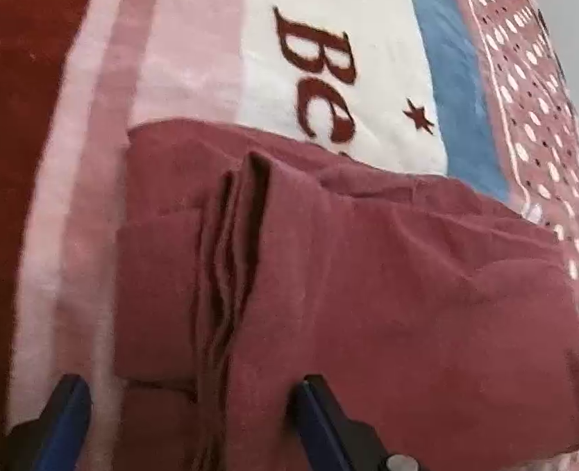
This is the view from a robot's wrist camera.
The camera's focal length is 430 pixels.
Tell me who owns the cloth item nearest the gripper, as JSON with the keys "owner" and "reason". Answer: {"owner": null, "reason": "The photo doesn't show who owns it."}
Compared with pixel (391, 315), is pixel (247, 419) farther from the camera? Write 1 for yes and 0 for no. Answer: 0
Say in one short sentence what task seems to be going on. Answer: The gripper seems to be folding or picking up a dark red piece of fabric.
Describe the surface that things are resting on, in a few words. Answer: A patterned, multicoloured blanket or sheet
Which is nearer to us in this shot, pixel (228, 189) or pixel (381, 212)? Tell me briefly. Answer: It looks like pixel (228, 189) is nearer.
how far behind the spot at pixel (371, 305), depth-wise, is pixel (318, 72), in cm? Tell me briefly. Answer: Roughly 7.3cm.
